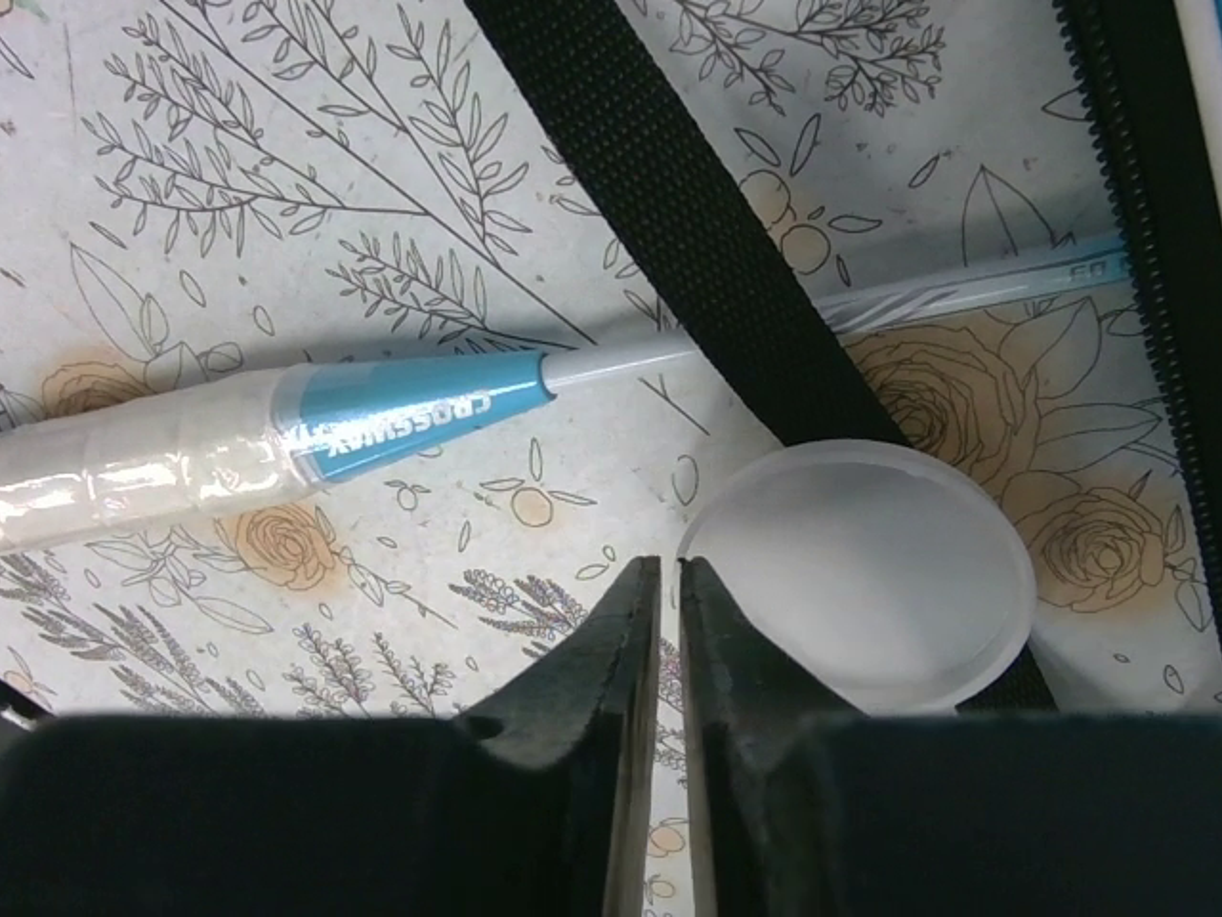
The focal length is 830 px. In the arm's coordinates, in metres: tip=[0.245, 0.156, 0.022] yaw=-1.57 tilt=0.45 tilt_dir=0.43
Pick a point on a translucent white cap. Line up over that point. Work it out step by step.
Translucent white cap: at (869, 558)
Where the gripper would land: (687, 518)
Gap right in the image ≈ 0.035 m
Gap up in the image ≈ 0.001 m
Image right, in the arm's axes = (cos(yaw), sin(yaw)) = (cos(-1.57), sin(-1.57)) = (0.001, -1.000)
Image up, in the arm's axes = (-sin(yaw), cos(yaw)) = (1.000, 0.001)
Move = gap right · image right + gap up · image up = 0.035 · (0.001, -1.000) + 0.001 · (1.000, 0.001) = (0.001, -0.035) m
New position = tip + move = (0.245, 0.156) + (0.001, -0.035) = (0.246, 0.121) m
Distance to move = √(0.001² + (-0.035)²) = 0.035 m
Lined up before moving (within 0.02 m)? 0.035 ≥ 0.02, so no
